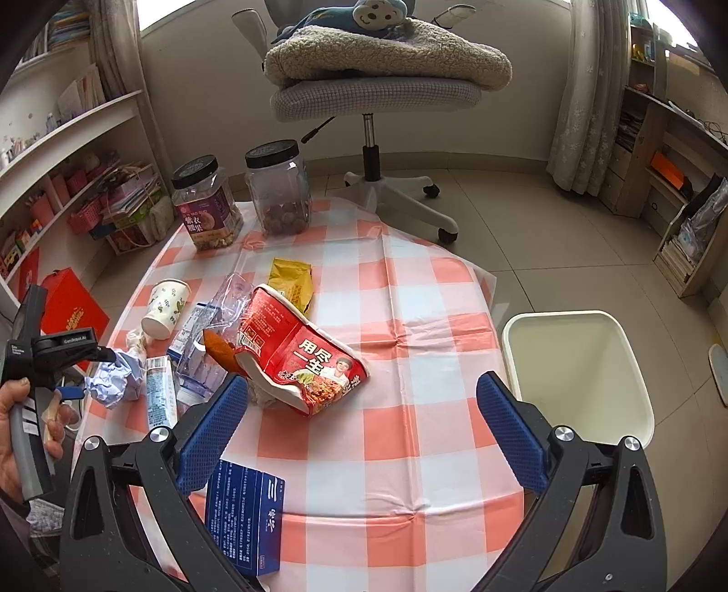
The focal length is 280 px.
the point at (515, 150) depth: 118.4 centimeters
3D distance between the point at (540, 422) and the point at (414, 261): 36.3 centimeters
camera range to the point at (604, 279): 71.8 centimeters
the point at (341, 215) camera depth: 52.8 centimeters
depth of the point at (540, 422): 7.1 centimeters
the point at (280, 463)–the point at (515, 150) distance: 161.1 centimeters
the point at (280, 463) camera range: 24.0 centimeters
